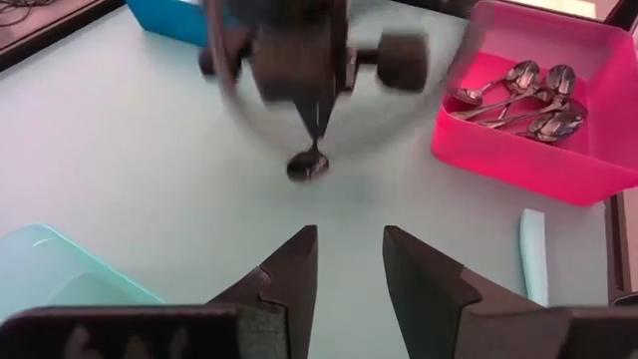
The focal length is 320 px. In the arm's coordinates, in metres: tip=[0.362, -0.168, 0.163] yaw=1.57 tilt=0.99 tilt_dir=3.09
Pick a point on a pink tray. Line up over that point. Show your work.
Pink tray: pixel (579, 171)
Spot straight below the gripper: (318, 340)
Error right in the image ~ 0.230 m
Error up in the image ~ 0.130 m
Image right, in the arm's axes = (cos(yaw), sin(yaw)) = (cos(1.57), sin(1.57)) = (0.001, 1.000)
Image up, in the arm's axes = (-sin(yaw), cos(yaw)) = (-1.000, 0.001)
Move = error right * image right + error up * image up = 0.230 * (0.001, 1.000) + 0.130 * (-1.000, 0.001) = (-0.130, 0.230) m
New position = tip + move = (0.362, -0.168) + (-0.130, 0.230) = (0.232, 0.062) m
Distance to move = sqrt((-0.130)**2 + 0.230**2) = 0.264 m
Lined up before the move (within 0.02 m)? 0.264 >= 0.02, so no
